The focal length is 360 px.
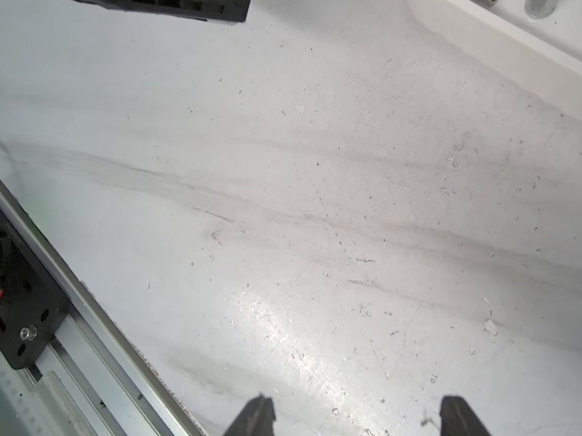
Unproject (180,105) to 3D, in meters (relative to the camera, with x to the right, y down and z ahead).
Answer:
(-0.094, -0.094, 0.343)

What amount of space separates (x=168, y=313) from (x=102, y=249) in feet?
0.292

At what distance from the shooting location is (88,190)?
372mm

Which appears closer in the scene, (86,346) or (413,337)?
(413,337)

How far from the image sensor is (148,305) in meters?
0.323

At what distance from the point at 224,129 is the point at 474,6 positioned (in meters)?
0.211

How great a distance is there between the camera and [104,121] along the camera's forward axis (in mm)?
379

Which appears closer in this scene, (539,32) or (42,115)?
(539,32)

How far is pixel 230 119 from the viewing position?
317mm

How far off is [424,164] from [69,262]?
32.3cm

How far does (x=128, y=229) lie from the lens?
344 mm

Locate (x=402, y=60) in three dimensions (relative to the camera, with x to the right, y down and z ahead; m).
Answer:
(0.085, -0.112, 0.259)

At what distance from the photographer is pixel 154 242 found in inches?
13.02

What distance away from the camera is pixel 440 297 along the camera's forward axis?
0.729ft

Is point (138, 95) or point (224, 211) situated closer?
point (224, 211)

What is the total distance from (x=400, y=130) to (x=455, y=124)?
39mm

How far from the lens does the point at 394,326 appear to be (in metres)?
0.232

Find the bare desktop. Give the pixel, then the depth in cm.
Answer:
(412, 225), 23.7 cm

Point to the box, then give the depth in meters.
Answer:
[494, 32], 0.175 meters
